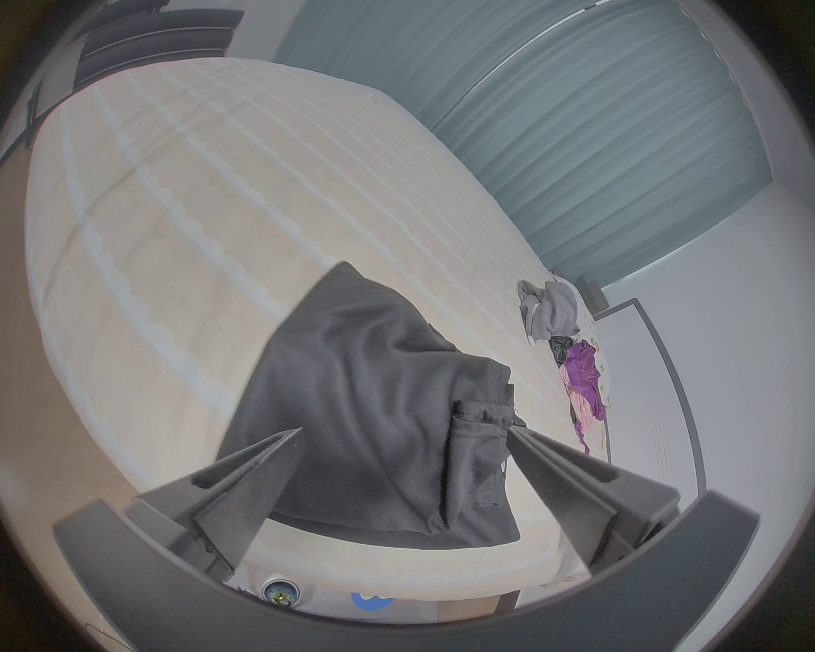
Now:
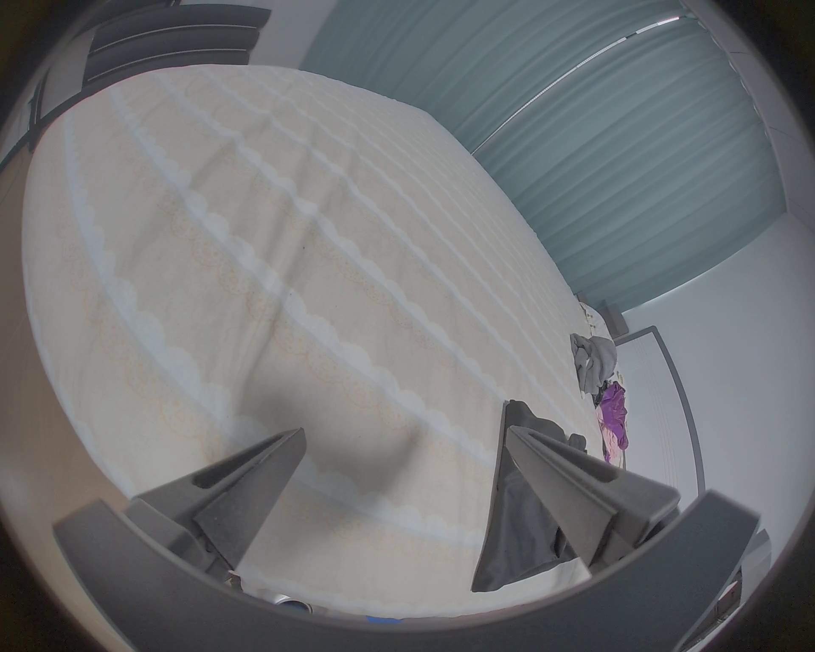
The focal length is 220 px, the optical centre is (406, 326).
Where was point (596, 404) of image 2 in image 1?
[559, 363]
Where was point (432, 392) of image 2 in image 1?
[217, 226]
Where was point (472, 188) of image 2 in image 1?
[400, 138]
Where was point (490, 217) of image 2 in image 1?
[412, 158]
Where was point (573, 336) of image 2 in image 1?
[522, 283]
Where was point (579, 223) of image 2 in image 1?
[548, 194]
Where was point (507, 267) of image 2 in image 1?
[414, 190]
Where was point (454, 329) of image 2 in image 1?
[278, 196]
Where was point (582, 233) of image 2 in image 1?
[552, 204]
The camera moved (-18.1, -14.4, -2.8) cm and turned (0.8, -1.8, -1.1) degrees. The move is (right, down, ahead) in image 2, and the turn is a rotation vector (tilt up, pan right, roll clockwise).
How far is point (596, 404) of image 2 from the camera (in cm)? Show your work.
Match in image 1: (559, 363)
Lens distortion: too large to triangulate
Depth by eye ≈ 58.8 cm
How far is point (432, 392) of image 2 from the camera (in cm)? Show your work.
Match in image 1: (217, 226)
Lens distortion: too large to triangulate
Depth by eye ≈ 18.0 cm
